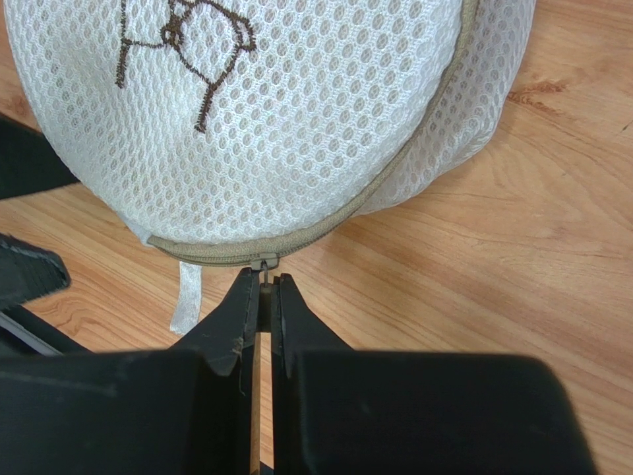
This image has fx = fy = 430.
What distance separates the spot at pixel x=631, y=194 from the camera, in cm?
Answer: around 16.3 centimeters
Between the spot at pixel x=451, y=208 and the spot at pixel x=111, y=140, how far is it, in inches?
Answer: around 5.2 inches
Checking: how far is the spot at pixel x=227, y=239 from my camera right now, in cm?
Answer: around 14.0 centimeters
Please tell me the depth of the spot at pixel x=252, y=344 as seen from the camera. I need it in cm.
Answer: around 8.5 centimeters
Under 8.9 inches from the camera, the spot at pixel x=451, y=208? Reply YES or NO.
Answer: YES
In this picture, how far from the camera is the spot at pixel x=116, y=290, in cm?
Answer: around 22.6 centimeters
